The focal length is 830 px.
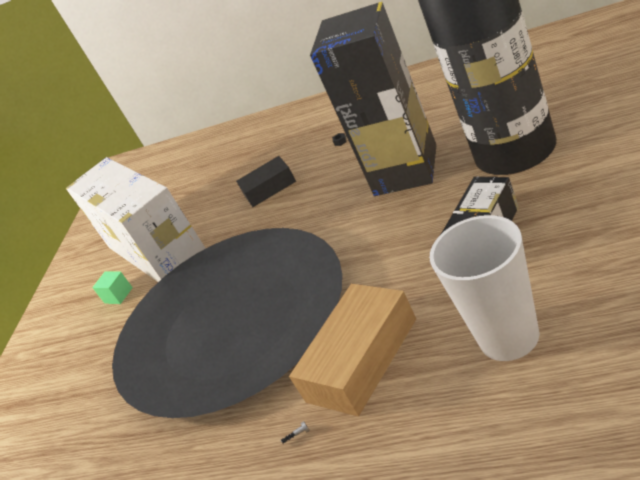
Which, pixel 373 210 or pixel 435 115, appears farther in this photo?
pixel 435 115

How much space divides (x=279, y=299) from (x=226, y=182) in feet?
0.918

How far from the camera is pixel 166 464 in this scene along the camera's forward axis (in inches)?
28.71

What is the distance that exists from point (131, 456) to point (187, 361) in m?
0.109

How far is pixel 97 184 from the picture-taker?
97.3 centimetres

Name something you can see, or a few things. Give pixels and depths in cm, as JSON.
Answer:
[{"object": "cup", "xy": [491, 293], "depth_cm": 60.9}]

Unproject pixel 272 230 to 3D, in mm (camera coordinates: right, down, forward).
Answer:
(-52, -10, 910)

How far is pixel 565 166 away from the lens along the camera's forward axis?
0.821 m

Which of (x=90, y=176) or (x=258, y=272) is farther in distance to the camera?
(x=90, y=176)

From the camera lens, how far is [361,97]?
830mm

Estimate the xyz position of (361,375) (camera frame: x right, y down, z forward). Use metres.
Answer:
(0.034, 0.112, 0.682)

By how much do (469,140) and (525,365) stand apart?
0.282 m

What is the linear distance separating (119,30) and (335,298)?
0.695 meters

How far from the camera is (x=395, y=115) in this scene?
0.837m

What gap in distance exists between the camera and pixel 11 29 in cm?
509.4

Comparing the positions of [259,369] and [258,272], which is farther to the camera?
[258,272]

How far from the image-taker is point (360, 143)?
34.14 inches

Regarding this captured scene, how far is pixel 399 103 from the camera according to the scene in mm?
827
